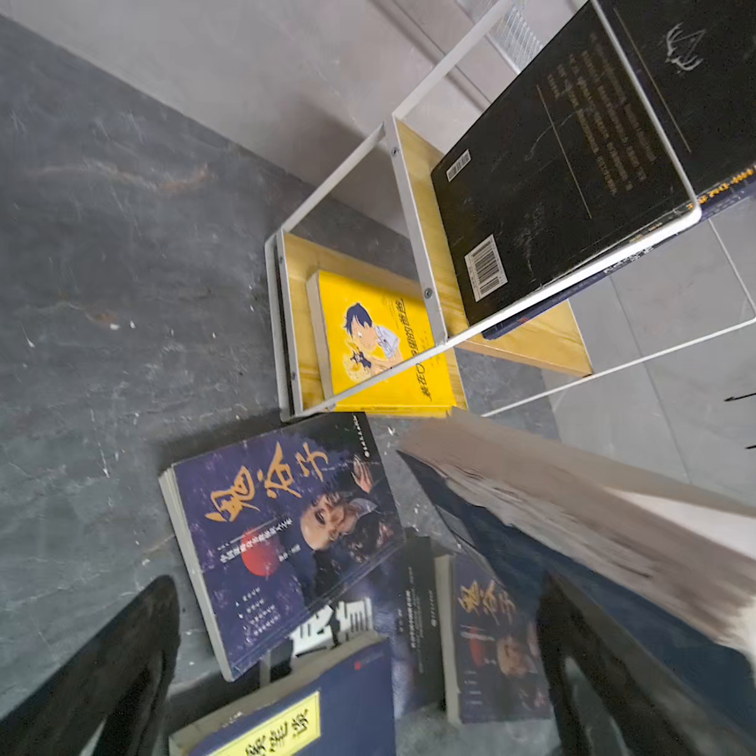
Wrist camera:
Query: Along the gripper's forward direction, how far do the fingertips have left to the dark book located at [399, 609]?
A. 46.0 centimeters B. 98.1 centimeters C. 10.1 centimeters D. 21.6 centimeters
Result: D. 21.6 centimeters
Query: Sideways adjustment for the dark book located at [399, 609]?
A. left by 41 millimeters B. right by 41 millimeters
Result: B. right by 41 millimeters
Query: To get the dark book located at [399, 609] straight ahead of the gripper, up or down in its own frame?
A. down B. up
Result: A. down
